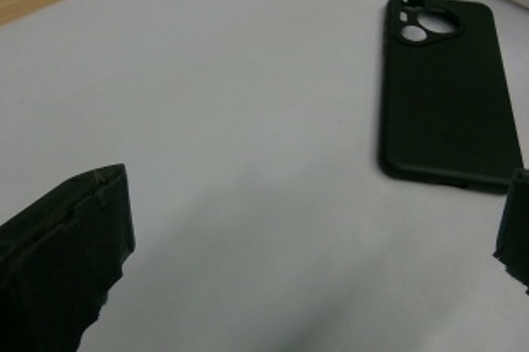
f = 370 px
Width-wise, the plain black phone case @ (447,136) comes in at 7.7 cm.
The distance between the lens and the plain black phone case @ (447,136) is 21.2 cm.
